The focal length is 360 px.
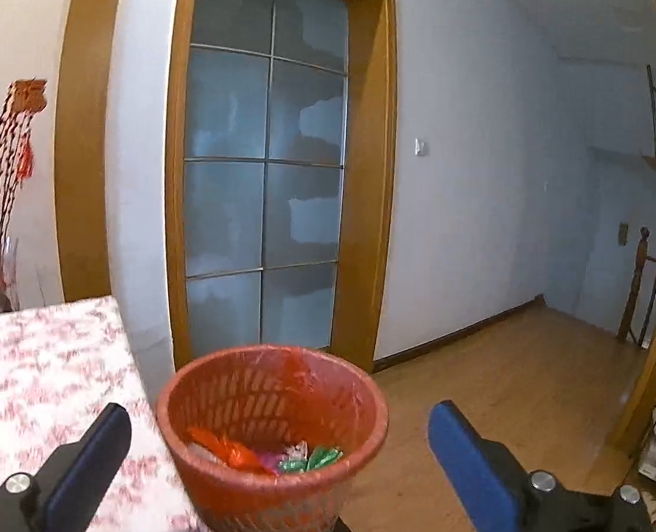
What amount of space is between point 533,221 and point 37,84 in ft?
11.23

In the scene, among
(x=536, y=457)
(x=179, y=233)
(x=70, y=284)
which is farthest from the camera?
(x=536, y=457)

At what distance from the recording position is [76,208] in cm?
88.1

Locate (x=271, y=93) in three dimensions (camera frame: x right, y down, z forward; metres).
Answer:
(-0.233, -0.798, 1.515)

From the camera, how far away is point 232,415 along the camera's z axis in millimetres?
517

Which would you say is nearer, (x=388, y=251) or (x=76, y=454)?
(x=76, y=454)

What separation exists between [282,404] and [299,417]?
0.118 ft

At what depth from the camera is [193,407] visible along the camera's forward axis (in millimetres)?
446

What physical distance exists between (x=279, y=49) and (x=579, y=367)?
9.152 feet

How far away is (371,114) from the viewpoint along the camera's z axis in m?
1.65

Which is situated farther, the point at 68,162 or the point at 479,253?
the point at 479,253

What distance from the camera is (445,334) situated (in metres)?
2.35

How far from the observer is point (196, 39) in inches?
48.58

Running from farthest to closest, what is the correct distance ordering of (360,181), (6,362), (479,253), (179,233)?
(479,253)
(360,181)
(179,233)
(6,362)

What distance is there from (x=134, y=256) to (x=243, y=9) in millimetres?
1206

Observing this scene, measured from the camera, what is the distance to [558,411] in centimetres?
161.6

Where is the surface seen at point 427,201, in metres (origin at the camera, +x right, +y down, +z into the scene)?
(0.545, -0.356, 1.897)

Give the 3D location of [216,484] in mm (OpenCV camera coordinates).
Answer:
(-99, 201, 278)

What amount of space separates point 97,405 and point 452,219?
2068mm

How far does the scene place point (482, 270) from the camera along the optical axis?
2469 millimetres

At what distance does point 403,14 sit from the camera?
152.2 centimetres

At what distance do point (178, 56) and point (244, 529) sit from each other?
1235 mm
